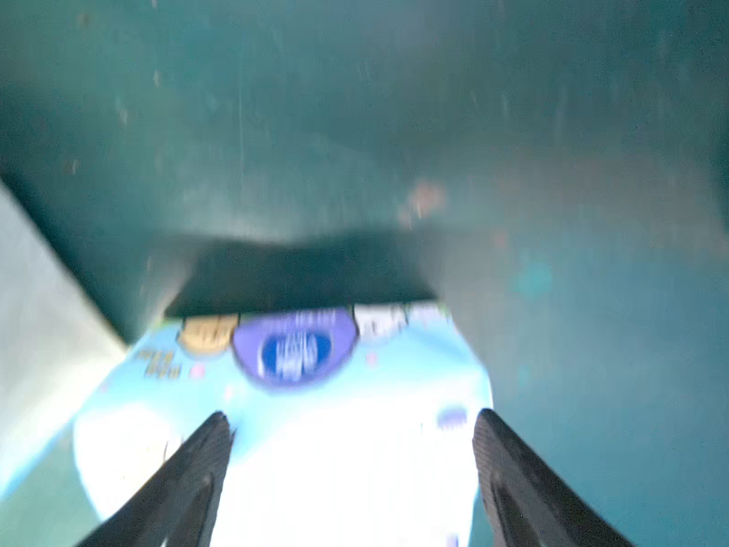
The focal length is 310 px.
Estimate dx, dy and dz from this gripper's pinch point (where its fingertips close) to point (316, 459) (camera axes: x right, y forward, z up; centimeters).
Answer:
(-0.9, 0.1, -0.6)

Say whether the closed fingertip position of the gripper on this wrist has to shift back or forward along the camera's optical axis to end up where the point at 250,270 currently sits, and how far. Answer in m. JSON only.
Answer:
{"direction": "forward", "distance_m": 0.042}

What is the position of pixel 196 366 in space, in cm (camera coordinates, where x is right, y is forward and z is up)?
(-6.2, 10.9, -3.2)

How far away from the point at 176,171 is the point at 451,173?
11.7 centimetres

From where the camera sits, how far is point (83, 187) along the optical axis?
0.117 metres

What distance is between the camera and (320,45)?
0.113m

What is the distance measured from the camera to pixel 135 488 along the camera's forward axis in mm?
97

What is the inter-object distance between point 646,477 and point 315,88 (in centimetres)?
29.7

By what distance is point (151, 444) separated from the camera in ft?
0.311

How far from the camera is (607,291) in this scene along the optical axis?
166 mm

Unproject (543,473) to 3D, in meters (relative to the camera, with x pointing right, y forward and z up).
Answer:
(0.040, 0.074, -0.042)

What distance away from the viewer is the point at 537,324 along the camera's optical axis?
0.168 metres

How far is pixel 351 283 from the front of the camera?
14.7 cm

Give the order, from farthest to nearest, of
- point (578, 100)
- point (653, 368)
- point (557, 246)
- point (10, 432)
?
point (653, 368) > point (557, 246) > point (578, 100) > point (10, 432)

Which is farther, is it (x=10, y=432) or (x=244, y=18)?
(x=244, y=18)

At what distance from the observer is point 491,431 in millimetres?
89

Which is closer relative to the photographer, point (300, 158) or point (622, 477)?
point (300, 158)

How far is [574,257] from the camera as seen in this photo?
0.516ft

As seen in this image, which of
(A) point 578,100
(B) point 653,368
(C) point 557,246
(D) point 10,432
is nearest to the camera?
(D) point 10,432

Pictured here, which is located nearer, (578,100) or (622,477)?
(578,100)

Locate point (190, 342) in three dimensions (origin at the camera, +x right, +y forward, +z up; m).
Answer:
(-0.070, 0.119, -0.026)

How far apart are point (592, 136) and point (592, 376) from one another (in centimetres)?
12.2

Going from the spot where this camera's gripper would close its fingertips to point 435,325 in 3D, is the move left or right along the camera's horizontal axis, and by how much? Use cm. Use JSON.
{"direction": "right", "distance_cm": 3.6}

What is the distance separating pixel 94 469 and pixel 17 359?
43 millimetres

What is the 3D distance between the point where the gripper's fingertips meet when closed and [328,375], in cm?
2.0

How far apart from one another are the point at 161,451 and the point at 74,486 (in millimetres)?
138

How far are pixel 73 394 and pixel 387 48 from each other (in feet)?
0.559
